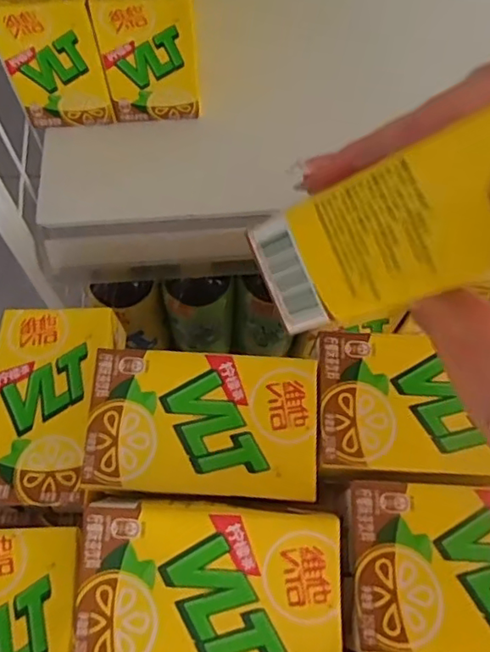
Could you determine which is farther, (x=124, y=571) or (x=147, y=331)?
(x=147, y=331)

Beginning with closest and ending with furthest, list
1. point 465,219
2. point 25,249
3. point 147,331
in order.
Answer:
point 465,219
point 25,249
point 147,331

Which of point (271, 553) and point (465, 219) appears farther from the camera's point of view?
point (271, 553)

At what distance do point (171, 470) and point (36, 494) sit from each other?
7.7 centimetres

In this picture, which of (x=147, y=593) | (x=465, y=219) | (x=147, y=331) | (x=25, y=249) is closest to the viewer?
(x=465, y=219)

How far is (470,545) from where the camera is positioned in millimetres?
256

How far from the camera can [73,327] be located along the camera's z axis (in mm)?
326

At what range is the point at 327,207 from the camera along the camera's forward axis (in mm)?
183

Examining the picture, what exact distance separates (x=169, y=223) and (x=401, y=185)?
0.26 meters

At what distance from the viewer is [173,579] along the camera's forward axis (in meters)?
0.24

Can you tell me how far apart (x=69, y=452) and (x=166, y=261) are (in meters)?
0.17

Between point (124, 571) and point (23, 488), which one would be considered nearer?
point (124, 571)

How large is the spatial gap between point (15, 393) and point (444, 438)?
21.8 cm

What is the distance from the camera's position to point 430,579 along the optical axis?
0.818ft

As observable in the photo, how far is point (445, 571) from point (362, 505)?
4.0 cm

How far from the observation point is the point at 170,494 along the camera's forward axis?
267 millimetres

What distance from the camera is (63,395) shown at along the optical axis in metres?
0.31

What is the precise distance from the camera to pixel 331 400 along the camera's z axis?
277mm

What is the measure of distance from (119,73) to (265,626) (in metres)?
0.34

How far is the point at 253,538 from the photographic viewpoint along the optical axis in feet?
0.81

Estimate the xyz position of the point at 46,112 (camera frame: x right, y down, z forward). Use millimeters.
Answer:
(-148, -159, 414)

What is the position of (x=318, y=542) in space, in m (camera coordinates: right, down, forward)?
(0.029, 0.087, 0.246)

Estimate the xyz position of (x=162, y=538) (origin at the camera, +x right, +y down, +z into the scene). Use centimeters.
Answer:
(-3.5, 8.7, 24.7)
